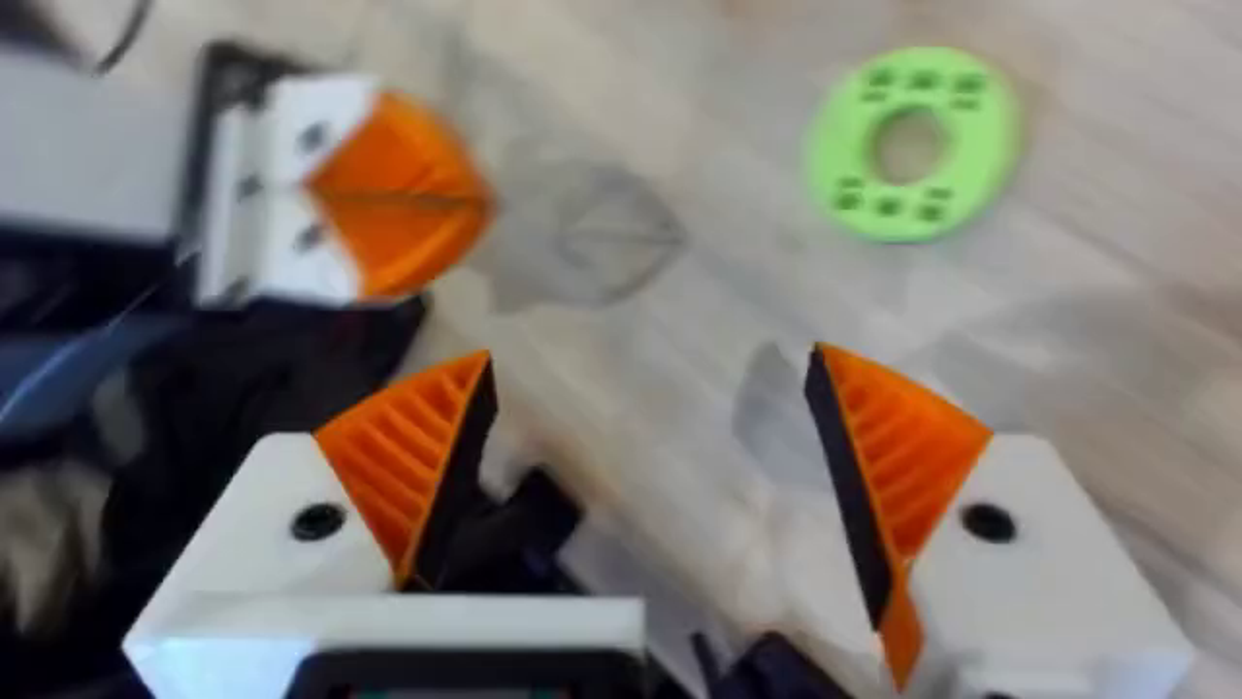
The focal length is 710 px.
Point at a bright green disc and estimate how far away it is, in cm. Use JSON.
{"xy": [909, 142], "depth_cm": 34.0}
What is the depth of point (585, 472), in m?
0.439
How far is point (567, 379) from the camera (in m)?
0.441
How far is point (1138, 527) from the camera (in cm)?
31.2
